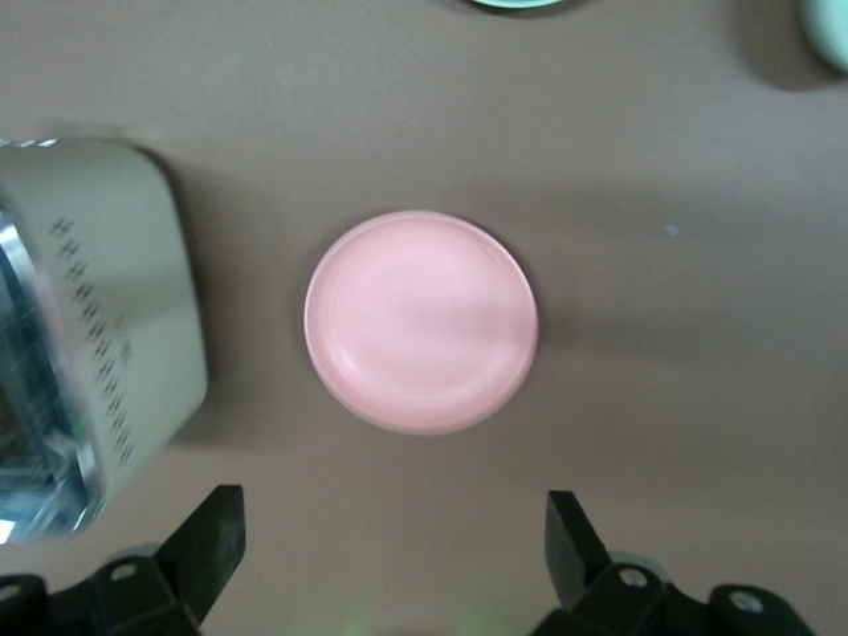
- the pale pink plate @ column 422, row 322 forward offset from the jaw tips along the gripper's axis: 0.30 m
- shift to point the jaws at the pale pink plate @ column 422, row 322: right: 0.00 m, then up: 0.04 m
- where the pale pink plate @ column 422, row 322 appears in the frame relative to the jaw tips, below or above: above
